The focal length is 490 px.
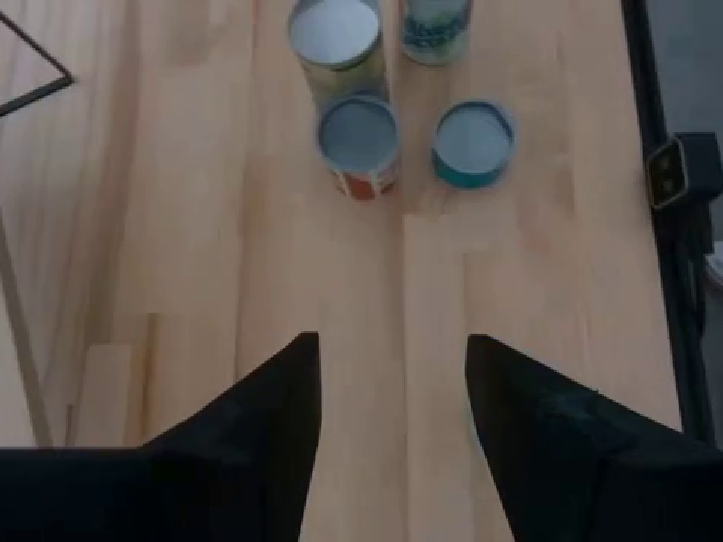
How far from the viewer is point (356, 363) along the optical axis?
1.278 ft

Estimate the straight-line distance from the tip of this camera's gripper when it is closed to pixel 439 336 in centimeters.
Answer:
28.5

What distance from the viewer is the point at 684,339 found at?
369 millimetres

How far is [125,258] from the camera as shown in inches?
17.01

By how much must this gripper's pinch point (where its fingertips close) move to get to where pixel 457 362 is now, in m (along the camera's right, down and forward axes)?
(0.066, 0.051, 0.272)

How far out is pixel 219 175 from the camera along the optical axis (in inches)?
17.37

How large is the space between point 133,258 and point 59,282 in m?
0.072

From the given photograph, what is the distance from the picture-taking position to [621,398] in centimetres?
36.4

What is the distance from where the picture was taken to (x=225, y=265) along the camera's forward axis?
420 mm

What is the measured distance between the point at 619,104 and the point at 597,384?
0.237 m

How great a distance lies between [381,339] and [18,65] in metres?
0.468

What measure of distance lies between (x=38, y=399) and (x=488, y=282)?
315mm

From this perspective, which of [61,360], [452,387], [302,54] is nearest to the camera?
[302,54]

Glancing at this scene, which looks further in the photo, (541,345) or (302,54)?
(541,345)

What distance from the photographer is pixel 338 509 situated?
1.198 feet

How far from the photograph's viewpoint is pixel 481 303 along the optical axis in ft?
1.281

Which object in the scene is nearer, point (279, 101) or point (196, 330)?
point (196, 330)

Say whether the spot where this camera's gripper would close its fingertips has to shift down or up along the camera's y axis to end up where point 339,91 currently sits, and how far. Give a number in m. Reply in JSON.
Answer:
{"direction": "up", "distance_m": 0.157}

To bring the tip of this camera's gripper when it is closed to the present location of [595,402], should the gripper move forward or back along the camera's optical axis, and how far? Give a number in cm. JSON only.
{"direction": "back", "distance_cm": 3.6}

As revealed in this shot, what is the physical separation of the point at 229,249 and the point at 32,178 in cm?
21.7

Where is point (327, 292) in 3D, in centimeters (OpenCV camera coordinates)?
(-2.8, 1.8, 40.5)

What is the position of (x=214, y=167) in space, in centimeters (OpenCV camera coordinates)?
(-13.4, -9.4, 44.4)

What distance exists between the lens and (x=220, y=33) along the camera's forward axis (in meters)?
0.478

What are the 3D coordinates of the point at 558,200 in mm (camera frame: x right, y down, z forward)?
(162, -58, 403)

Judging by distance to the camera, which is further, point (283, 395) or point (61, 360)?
point (61, 360)

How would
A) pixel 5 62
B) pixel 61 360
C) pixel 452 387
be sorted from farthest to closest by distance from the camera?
1. pixel 5 62
2. pixel 61 360
3. pixel 452 387

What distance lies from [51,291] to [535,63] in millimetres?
477
